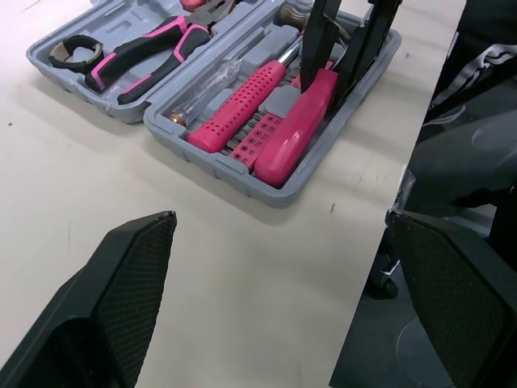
Q: How about the pink tool handle located at column 275, row 163, does it exceed 5 cm across? Return a boolean.
A: False
Q: Tell me the distance from the camera to the pink tool handle located at column 275, row 163.
A: 18.8 cm.
